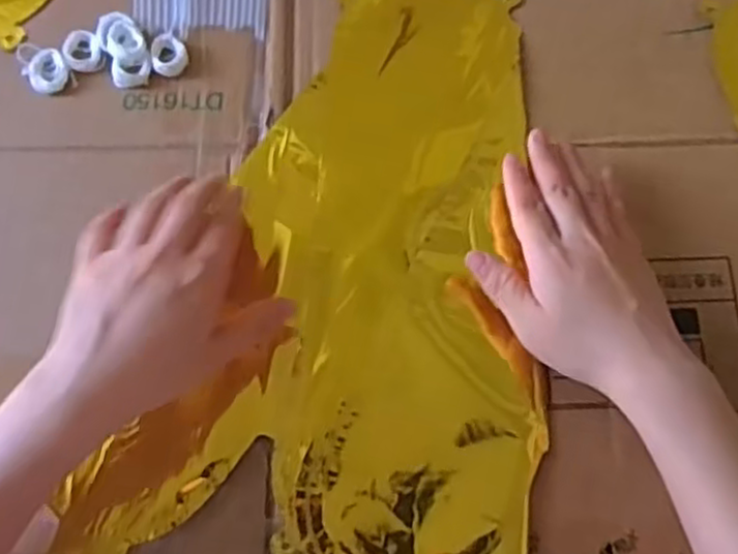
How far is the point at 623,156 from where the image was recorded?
47.4 cm

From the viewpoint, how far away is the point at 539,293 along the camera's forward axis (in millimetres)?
402

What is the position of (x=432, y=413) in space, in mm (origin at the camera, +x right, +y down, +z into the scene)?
(36, 77, 431)

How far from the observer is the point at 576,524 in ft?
1.368

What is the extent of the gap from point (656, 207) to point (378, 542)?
257 mm

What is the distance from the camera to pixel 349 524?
1.367 ft

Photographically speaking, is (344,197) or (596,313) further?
(344,197)

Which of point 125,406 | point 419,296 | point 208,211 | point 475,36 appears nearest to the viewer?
point 125,406

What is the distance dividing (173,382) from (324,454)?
98 mm

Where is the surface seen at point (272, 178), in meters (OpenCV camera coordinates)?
(-0.059, -0.061, 0.472)

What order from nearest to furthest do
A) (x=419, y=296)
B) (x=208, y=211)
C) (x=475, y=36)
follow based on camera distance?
(x=208, y=211)
(x=419, y=296)
(x=475, y=36)

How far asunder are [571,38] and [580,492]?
28.7 cm

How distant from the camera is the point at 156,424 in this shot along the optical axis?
48.9cm

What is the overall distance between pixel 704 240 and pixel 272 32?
0.997 ft

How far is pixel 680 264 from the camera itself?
455mm

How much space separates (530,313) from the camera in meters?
0.401

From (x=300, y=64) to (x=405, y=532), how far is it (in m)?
0.297

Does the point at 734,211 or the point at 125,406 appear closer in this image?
the point at 125,406

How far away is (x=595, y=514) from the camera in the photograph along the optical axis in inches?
16.42

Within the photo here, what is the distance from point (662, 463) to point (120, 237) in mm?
298

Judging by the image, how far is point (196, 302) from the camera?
0.375 metres

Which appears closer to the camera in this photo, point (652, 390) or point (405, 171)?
point (652, 390)

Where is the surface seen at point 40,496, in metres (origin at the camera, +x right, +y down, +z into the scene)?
(-0.154, 0.103, 0.360)
